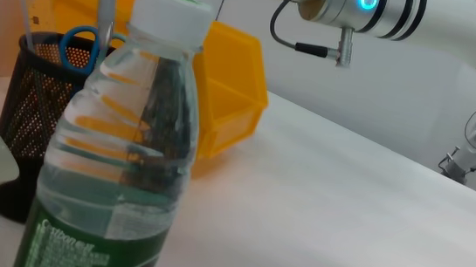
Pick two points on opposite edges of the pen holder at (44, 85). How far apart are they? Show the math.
Actual size ≈ 12.5 cm
Opposite edges: (12, 219), (59, 34)
Size in the image = √((59 - 12)² + (219 - 34)²) = 191 px
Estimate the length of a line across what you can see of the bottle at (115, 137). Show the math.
Actual size ≈ 5.5 cm
Opposite edges: (59, 121), (193, 159)
Size in the image = √((193 - 59)² + (159 - 121)²) = 139 px
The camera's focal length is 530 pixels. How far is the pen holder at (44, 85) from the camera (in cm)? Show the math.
Depth = focal length × actual size / size in the image = 530 × 12.5 / 191 = 34.7 cm
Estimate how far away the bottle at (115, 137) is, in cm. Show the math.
Depth = focal length × actual size / size in the image = 530 × 5.5 / 139 = 21.0 cm
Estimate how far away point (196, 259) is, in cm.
36.2
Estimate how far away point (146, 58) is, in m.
0.208
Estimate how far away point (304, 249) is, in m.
0.428
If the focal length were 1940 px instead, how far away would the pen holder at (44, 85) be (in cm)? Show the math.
Depth = focal length × actual size / size in the image = 1940 × 12.5 / 191 = 127.0 cm
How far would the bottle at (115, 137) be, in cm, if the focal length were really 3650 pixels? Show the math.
Depth = focal length × actual size / size in the image = 3650 × 5.5 / 139 = 144.4 cm
